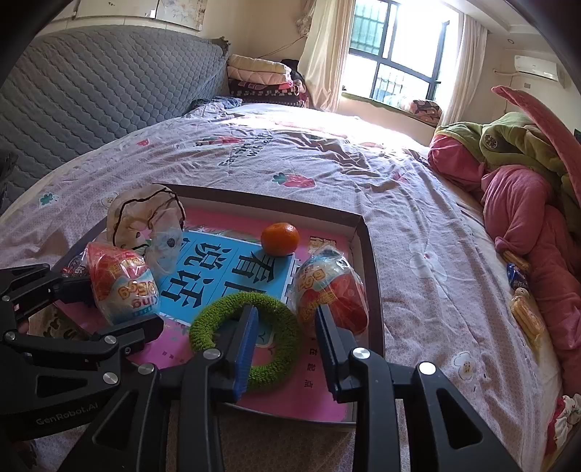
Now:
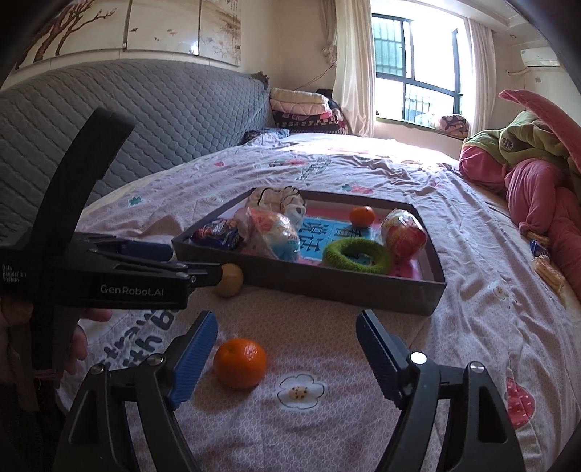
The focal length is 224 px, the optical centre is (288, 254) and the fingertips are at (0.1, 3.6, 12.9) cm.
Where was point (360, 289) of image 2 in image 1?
[229, 415]
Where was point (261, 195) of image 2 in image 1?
[121, 213]
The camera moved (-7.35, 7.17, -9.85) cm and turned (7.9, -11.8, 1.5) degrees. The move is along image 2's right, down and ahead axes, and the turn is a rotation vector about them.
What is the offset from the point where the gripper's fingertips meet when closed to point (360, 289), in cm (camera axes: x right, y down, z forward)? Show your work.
Match in image 1: (229, 415)
Lens distortion: too large to triangulate
Depth ~ 19.0 cm
Right of the camera ~ 6.4 cm
Down from the camera ~ 3.1 cm
From the fingertips = (right, down, depth) - fingertips = (6.4, 3.1, 19.0) - (0.1, 3.6, 12.9) = (6.3, -0.5, 6.1) cm
Between the fingers? no
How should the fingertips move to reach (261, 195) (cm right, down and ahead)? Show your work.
Match in image 1: (121, 213)
Lens distortion: too large to triangulate
Depth ~ 30.4 cm
Right of the camera ~ -3.7 cm
Down from the camera ~ -8.2 cm
From the fingertips = (right, down, depth) - fingertips = (-3.7, -8.2, 30.4) - (0.1, 3.6, 12.9) = (-3.8, -11.8, 17.5) cm
Between the fingers? no
